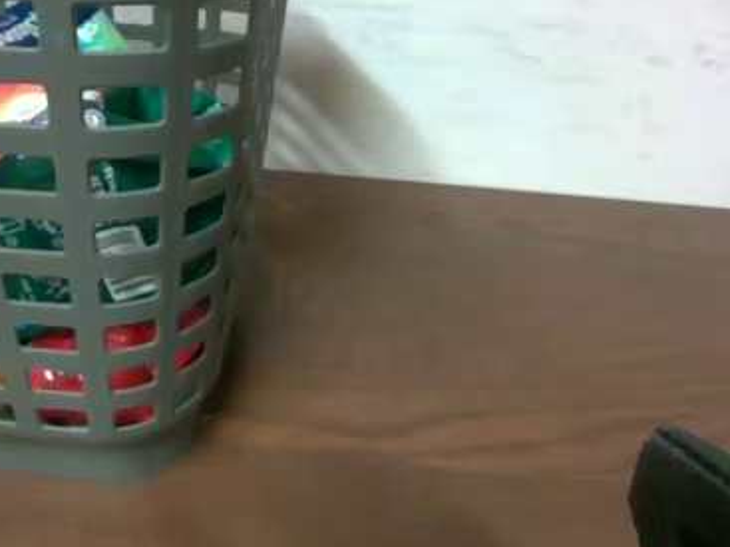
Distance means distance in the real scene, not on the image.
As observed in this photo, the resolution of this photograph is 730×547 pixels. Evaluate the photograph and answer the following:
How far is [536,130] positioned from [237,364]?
0.380m

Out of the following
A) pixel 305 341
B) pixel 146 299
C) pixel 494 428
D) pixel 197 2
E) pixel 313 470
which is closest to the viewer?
pixel 197 2

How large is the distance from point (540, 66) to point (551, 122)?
0.177 feet

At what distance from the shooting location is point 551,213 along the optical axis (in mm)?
604

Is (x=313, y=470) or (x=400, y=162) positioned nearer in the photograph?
(x=313, y=470)

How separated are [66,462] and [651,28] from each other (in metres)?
0.556

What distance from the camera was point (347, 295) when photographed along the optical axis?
0.452 metres

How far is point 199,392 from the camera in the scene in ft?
0.952

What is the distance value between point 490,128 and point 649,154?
149 millimetres

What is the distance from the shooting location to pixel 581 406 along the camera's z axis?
38.6 centimetres

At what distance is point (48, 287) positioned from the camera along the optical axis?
0.219 meters

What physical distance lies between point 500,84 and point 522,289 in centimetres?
20.8

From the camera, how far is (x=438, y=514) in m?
0.307

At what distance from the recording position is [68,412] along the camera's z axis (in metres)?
0.257

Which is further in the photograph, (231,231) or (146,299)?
(231,231)

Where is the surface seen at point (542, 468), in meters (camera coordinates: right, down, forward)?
(0.087, 0.098, 0.341)

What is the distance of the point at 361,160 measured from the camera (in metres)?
0.624

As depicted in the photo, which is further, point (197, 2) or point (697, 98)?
point (697, 98)

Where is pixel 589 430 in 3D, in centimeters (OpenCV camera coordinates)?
(12.0, 8.5, 37.1)

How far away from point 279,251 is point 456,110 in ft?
0.744

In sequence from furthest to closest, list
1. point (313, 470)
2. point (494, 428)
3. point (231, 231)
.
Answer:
1. point (494, 428)
2. point (313, 470)
3. point (231, 231)

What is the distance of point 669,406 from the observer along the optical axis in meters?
0.397

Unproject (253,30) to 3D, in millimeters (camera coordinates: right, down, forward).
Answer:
(-35, -77, 199)
